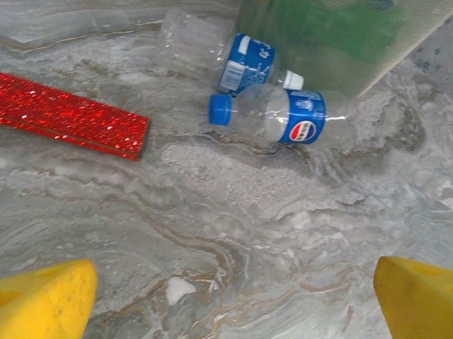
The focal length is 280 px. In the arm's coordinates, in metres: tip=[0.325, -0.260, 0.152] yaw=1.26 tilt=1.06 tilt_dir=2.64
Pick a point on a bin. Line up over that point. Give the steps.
Bin: pixel (333, 35)
Where the gripper would land: (176, 315)
Offset right in the image ≈ 0.113 m
Offset up in the image ≈ 0.241 m
Image right, in the arm's axes = (cos(yaw), sin(yaw)) = (cos(1.26), sin(1.26)) = (0.306, 0.952)
Image up, in the arm's axes = (-sin(yaw), cos(yaw)) = (-0.952, 0.306)
Move = offset right × image right + offset up × image up = 0.113 × (0.306, 0.952) + 0.241 × (-0.952, 0.306) = (-0.195, 0.181) m
Target = tip + move = (0.325, -0.260) + (-0.195, 0.181) = (0.130, -0.079) m
Distance to move = √((-0.195)² + 0.181²) = 0.266 m
Lined up before the move (within 0.02 m)? 0.266 ≥ 0.02, so no
